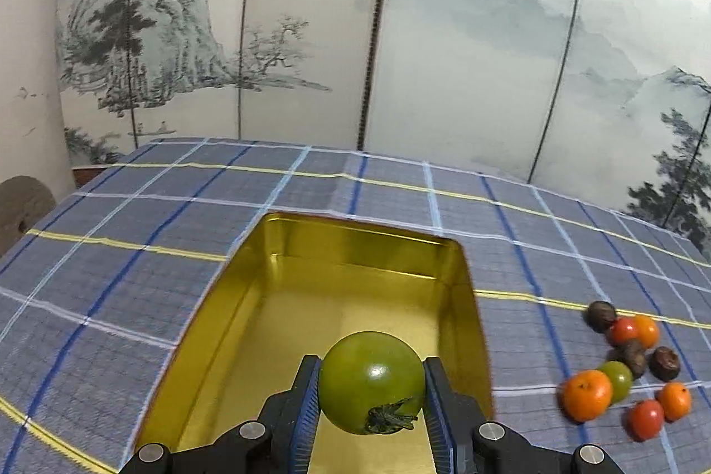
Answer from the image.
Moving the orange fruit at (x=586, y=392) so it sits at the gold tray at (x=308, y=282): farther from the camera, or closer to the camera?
farther
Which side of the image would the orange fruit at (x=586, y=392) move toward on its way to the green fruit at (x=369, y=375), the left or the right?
left
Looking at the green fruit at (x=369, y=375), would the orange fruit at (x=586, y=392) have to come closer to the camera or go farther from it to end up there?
closer
